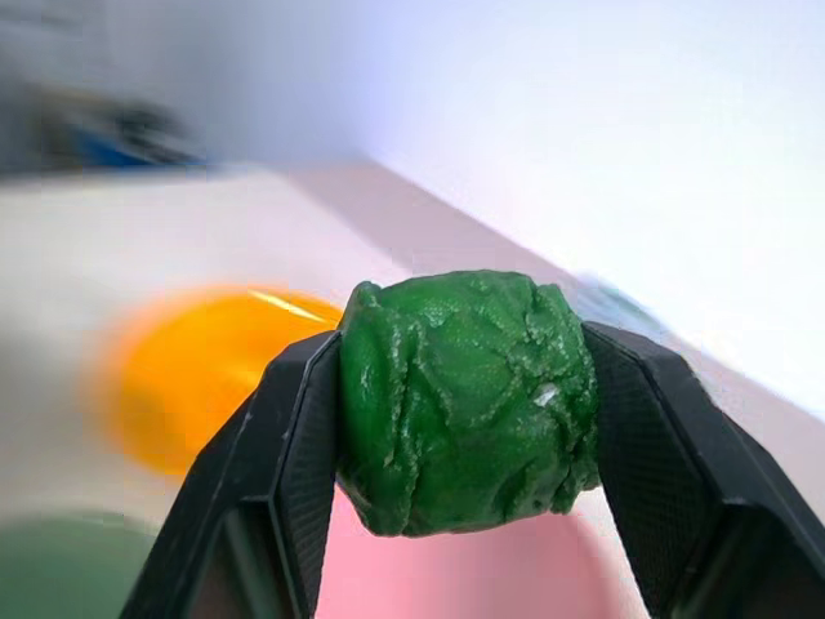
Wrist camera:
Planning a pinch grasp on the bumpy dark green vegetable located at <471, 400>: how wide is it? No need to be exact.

4 centimetres

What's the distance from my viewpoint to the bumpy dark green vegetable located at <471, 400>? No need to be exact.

8 centimetres

